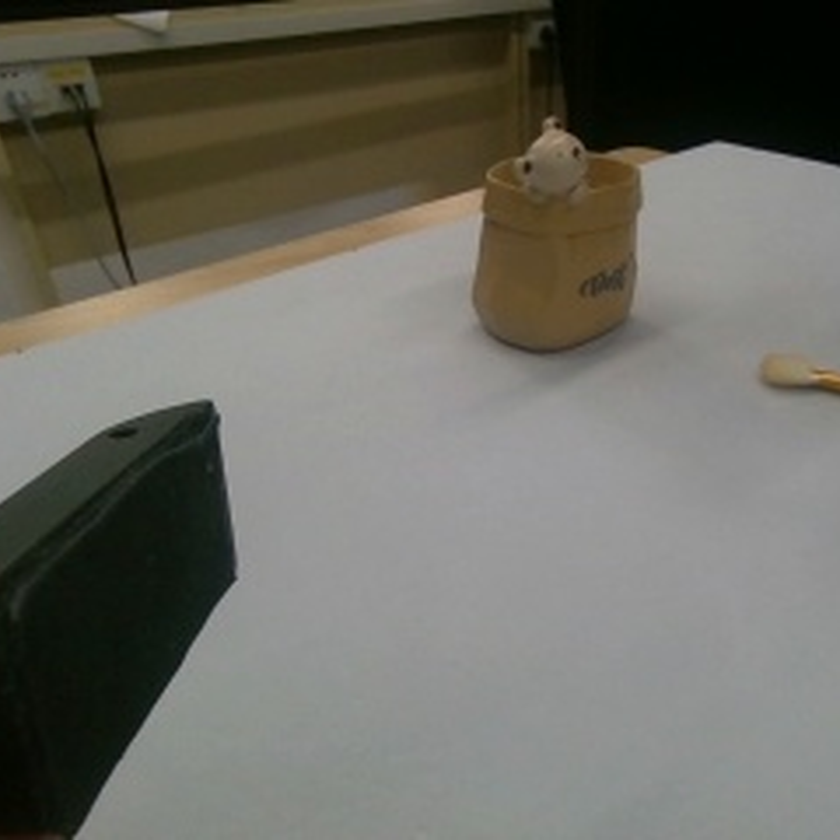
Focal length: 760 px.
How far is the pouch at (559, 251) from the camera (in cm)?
37.3
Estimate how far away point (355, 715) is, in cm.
20.6
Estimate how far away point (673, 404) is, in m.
0.33
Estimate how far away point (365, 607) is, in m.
0.24
